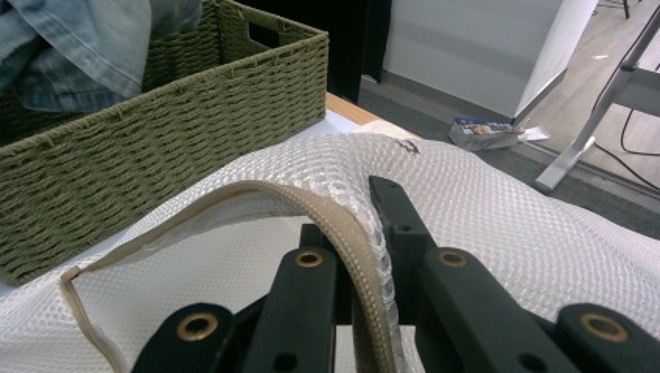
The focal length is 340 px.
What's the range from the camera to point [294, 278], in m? 0.067 metres from the camera.
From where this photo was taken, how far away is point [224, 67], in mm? Somewhere near 324 millimetres.
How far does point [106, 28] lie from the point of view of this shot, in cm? 29.9 centimetres, roughly.
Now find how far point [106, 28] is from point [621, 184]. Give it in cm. It's about 167.9 centimetres.
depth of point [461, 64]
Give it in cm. Depth: 153.1 centimetres.
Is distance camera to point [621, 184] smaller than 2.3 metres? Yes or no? Yes
